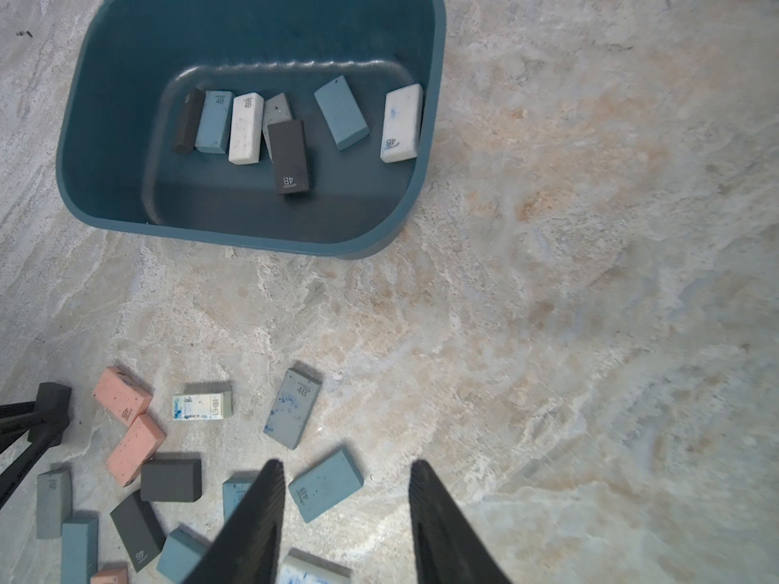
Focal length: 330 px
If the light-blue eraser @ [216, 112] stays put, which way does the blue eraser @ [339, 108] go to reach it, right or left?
Left.
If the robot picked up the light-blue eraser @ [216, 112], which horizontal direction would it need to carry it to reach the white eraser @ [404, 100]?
Right.
